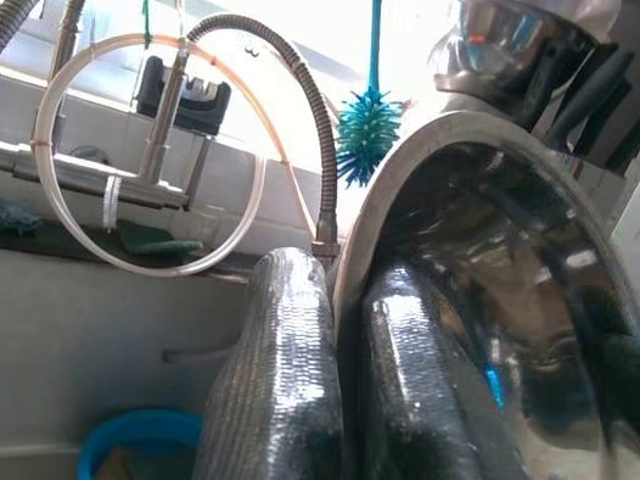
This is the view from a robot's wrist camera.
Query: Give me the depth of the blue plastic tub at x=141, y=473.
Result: Approximately 47.2 centimeters.
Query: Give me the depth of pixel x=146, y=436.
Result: Approximately 50.7 centimeters.
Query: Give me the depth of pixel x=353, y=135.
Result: Approximately 41.7 centimeters.
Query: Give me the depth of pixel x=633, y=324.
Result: Approximately 14.0 centimeters.
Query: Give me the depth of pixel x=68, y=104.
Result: Approximately 45.0 centimeters.
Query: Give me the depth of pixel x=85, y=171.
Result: Approximately 42.4 centimeters.
